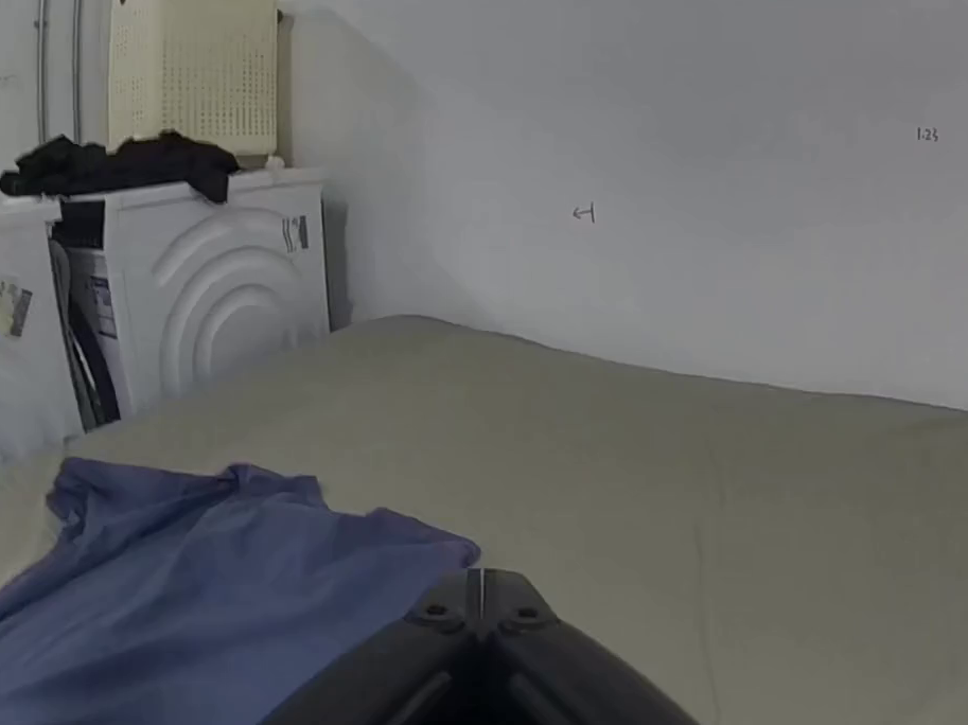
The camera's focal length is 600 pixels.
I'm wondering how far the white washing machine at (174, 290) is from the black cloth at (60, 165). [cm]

38.9

